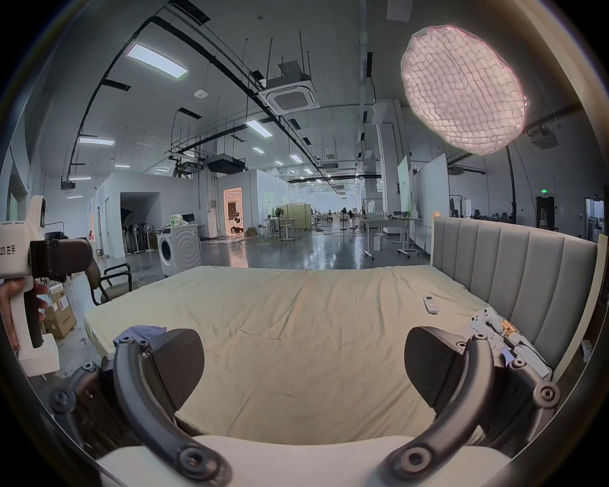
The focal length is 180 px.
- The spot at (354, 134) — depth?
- The distance between the lens and the spot at (354, 134) is 22.4 feet.
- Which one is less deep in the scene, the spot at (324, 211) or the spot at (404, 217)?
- Out of the spot at (324, 211) and the spot at (404, 217), closest to the camera is the spot at (404, 217).
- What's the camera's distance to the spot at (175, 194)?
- Measured from the camera, the spot at (175, 194) is 20.1 feet away.
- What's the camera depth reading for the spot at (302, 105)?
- Along the camera's viewing axis, the spot at (302, 105) is 10.3 feet out.
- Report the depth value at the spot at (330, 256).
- The camera depth at the spot at (330, 256) is 12.3 feet.
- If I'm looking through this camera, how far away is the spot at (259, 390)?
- The z-distance from the camera to the spot at (259, 390) is 1.1 feet.
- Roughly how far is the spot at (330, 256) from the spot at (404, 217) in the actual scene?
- The 3D distance between the spot at (330, 256) and the spot at (404, 217) comes to 5.8 feet.
